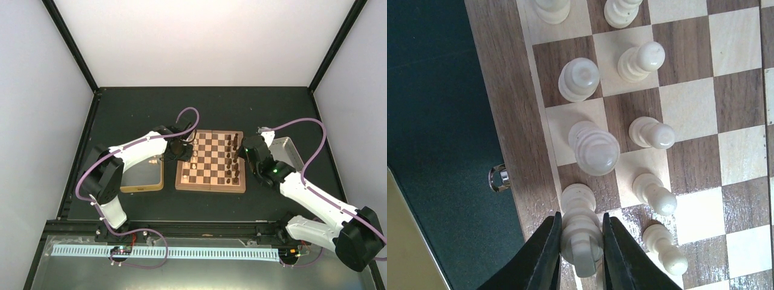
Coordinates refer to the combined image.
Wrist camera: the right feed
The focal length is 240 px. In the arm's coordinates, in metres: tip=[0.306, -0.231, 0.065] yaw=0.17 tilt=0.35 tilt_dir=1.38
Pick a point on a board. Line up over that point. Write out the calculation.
Board: at (743, 90)
Going straight down, the gripper lands at: (582, 228)
Offset right in the picture ≈ 0.091 m
Offset up in the picture ≈ 0.058 m
Picture right, in the arm's axes = (cos(yaw), sin(yaw)) = (cos(0.17), sin(0.17)) = (0.986, 0.169)
Picture up, in the arm's axes = (-sin(yaw), cos(yaw)) = (-0.169, 0.986)
Move = offset right × picture right + offset up × picture up = 0.091 × (0.986, 0.169) + 0.058 × (-0.169, 0.986) = (0.080, 0.073) m
Target = tip + move = (0.306, -0.231) + (0.080, 0.073) = (0.386, -0.158) m
Length of the move = √(0.080² + 0.073²) = 0.108 m
Lined up before moving (within 0.02 m)? 0.108 ≥ 0.02, so no
